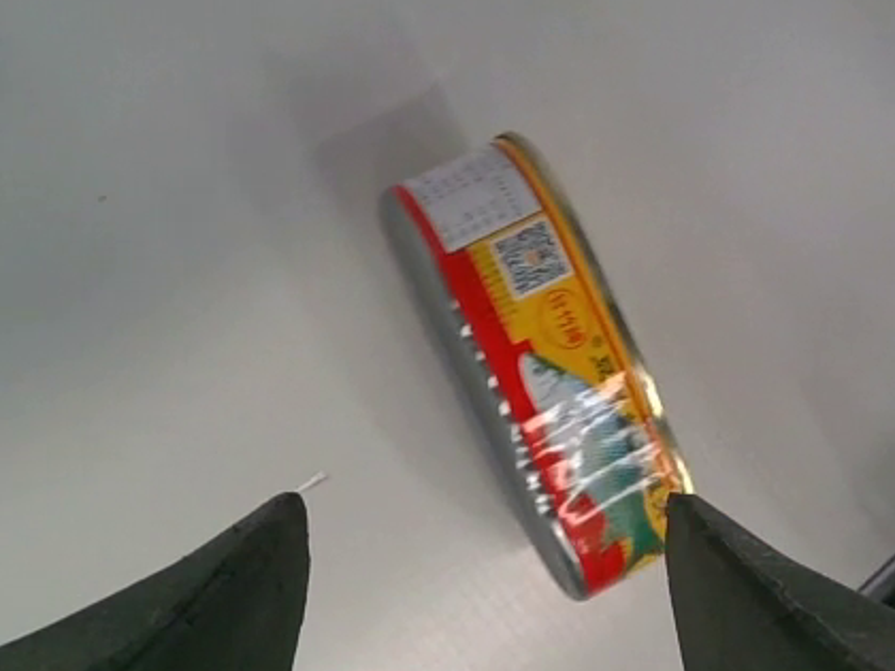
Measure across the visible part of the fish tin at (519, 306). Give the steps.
Actual size ≈ 13.2 cm
Edge pixels: (451, 163), (642, 563)
Apparent size = √((642 − 451)² + (563 − 163)²) = 443 px
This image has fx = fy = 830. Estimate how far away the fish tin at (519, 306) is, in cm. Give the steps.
Depth = focal length × actual size ÷ apparent size = 830 × 13.2 ÷ 443 = 24.7 cm
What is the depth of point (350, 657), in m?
0.292
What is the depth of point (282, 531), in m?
0.129
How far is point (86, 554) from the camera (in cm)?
26.8
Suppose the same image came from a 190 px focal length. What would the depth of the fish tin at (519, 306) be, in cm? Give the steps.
Depth = focal length × actual size ÷ apparent size = 190 × 13.2 ÷ 443 = 5.7 cm
